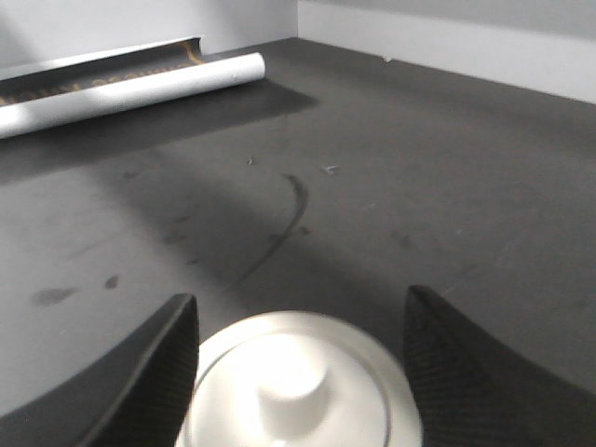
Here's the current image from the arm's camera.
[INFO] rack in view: No
[INFO] farther from lens, the spot at 454,433 or the curved scratch: The curved scratch
